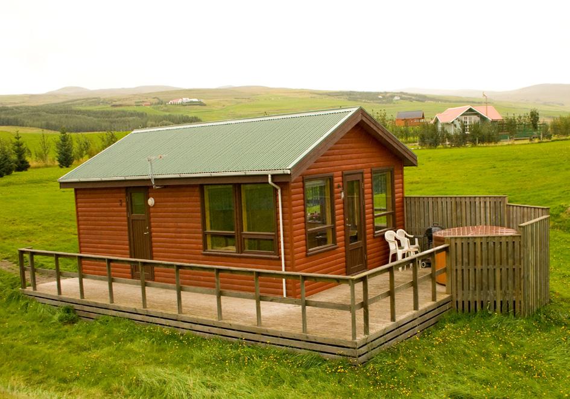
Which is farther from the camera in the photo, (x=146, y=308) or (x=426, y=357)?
(x=146, y=308)

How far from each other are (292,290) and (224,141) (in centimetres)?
427

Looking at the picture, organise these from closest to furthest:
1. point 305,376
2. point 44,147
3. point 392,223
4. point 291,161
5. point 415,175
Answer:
point 305,376 → point 291,161 → point 392,223 → point 415,175 → point 44,147

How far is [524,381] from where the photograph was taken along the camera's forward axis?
778cm

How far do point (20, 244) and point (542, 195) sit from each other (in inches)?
784

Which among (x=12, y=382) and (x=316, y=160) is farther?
(x=316, y=160)

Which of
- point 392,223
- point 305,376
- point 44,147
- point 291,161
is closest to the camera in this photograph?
point 305,376

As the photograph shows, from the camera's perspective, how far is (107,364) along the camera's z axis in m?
9.17

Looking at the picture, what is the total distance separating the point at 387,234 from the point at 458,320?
364cm

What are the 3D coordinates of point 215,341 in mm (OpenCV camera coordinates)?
(-1206, 2448, 9664)

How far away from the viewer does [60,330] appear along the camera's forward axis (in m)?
11.4

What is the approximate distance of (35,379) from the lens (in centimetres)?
900

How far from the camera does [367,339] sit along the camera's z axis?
8305 mm

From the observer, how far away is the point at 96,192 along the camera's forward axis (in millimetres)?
14039

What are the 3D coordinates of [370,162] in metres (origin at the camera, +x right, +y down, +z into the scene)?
(2.00, -0.87, 13.12)

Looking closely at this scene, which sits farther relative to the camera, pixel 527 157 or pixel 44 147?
pixel 44 147

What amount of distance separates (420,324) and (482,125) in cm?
3998

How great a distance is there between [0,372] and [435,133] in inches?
1587

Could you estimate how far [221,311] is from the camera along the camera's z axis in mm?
9852

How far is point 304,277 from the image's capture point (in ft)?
28.9

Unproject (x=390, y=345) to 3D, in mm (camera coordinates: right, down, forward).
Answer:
(1659, 2299, 8812)

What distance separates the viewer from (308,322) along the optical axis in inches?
367

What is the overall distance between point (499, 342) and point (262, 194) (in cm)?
501
